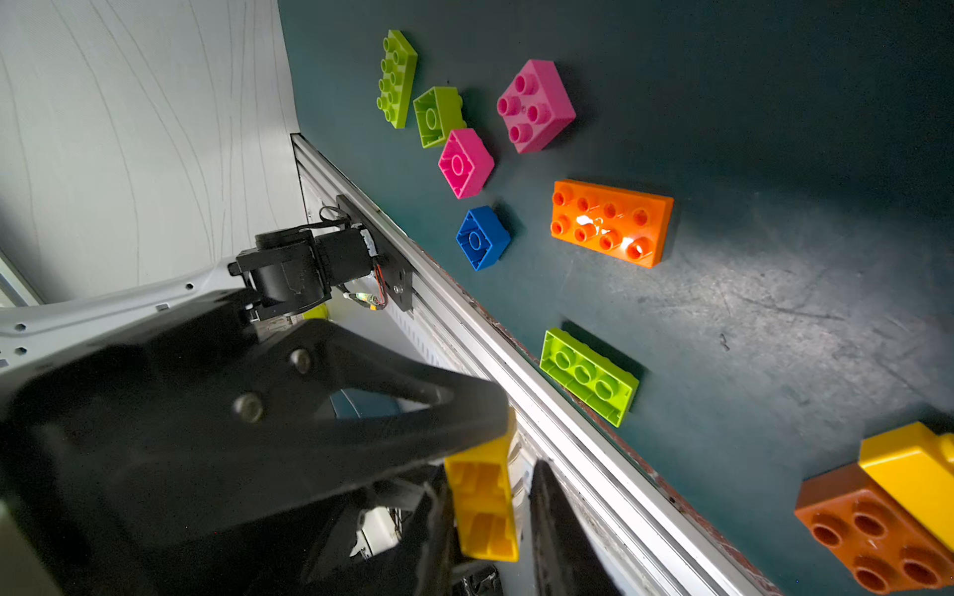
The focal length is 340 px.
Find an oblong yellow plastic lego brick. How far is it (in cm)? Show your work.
Position in the image: (482, 510)
Opposite edges: (449, 485), (509, 484)
Apparent span = sqrt((509 - 449)^2 + (485 - 484)^2) = 60 px
True span ≈ 1.6 cm
Distance = focal length * true span / apparent span = 340 * 1.6 / 60 = 9.1 cm
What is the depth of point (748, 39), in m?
0.12
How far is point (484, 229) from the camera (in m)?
0.24
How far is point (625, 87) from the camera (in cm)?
16.0
